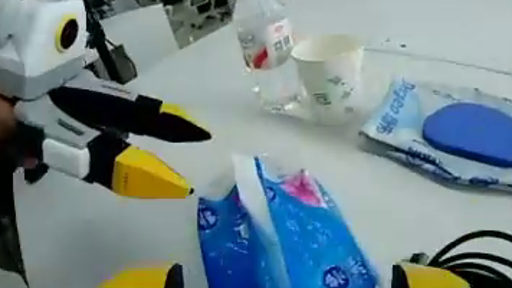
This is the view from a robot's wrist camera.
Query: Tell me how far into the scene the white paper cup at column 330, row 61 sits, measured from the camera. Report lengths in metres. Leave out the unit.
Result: 0.285
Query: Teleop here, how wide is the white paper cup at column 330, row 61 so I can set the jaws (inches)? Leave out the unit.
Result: 2.4
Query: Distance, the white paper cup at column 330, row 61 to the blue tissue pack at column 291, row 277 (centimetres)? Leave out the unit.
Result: 20.1
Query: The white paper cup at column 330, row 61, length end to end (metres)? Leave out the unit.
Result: 0.101
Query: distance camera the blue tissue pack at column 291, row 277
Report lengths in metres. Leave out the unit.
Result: 0.160
